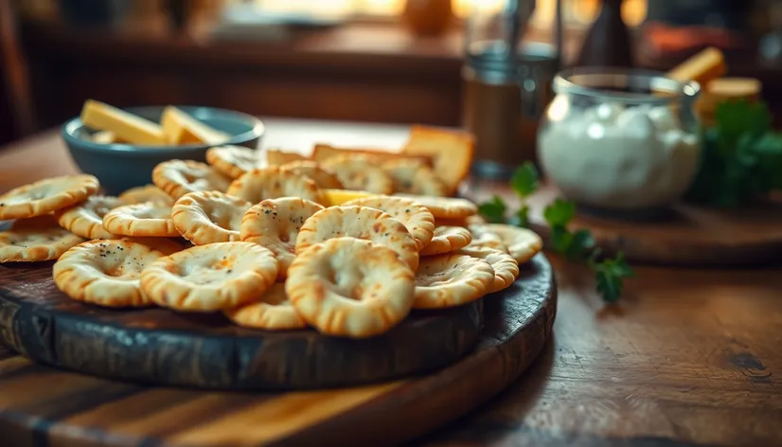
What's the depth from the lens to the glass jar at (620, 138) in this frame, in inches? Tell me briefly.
Estimated at 28.7 inches.

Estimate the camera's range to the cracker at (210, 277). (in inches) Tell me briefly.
About 22.2 inches.

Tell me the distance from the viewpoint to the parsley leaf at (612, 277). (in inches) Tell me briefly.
The camera is 26.3 inches from the parsley leaf at (612, 277).

